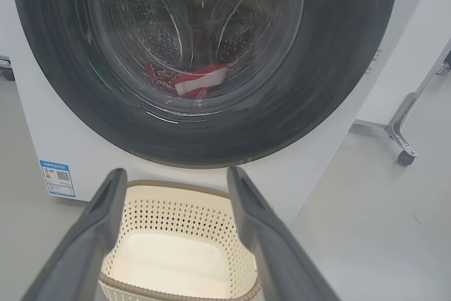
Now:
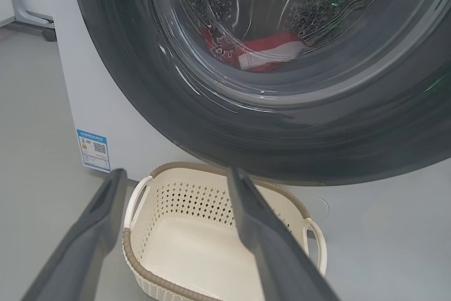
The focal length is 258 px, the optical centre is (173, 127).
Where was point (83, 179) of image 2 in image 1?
[49, 208]
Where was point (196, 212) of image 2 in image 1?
[159, 226]
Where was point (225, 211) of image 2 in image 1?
[185, 222]
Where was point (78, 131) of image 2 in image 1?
[41, 162]
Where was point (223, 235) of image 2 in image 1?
[186, 244]
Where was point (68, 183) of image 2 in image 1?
[36, 213]
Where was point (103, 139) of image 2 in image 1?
[66, 167]
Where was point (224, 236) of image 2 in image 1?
[187, 245]
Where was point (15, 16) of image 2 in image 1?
out of view
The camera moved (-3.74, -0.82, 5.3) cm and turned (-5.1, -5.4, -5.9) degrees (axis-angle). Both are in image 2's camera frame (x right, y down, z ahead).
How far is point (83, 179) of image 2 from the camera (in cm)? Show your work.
Same point in image 1: (49, 208)
Lens distortion: small
With the camera's turn undone = (49, 208) rotated by (5.1, 5.4, 5.9) degrees = (74, 170)
Disparity in x = 74 - 83 = -9 px, too small to triangulate
Estimated depth ~ 49.9 cm
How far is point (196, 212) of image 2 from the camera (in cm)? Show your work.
Same point in image 1: (159, 226)
Lens distortion: small
With the camera's turn undone = (159, 226) rotated by (5.1, 5.4, 5.9) degrees = (175, 200)
Disparity in x = 175 - 196 = -21 px
Pixels from centre = 175 - 173 = 2 px
Depth = (focal length * move right - pixels from centre * move ahead) / disparity = (258 * (-3.74) - 2 * 5.3) / (-21) = (-964.92 - 10.6) / (-21) = -975.52 / (-21) = 46.5 cm
